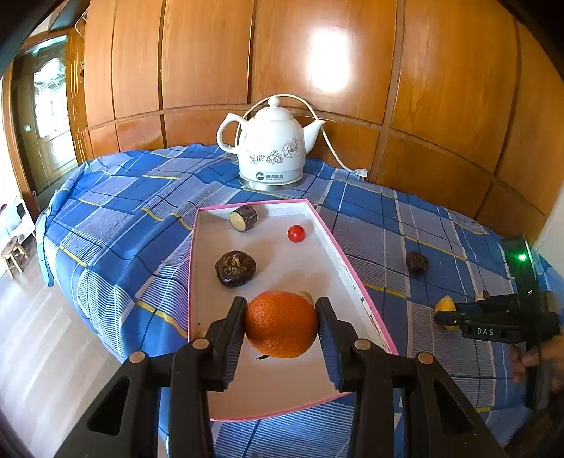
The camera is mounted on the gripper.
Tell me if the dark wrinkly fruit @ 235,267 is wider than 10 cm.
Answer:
no
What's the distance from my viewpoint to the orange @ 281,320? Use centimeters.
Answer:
Maybe 9.5 cm.
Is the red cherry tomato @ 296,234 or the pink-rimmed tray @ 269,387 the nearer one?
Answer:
Should be the pink-rimmed tray.
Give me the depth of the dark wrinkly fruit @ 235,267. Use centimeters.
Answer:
About 24.6 cm.
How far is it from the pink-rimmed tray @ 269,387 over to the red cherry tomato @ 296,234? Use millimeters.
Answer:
Around 206 mm.
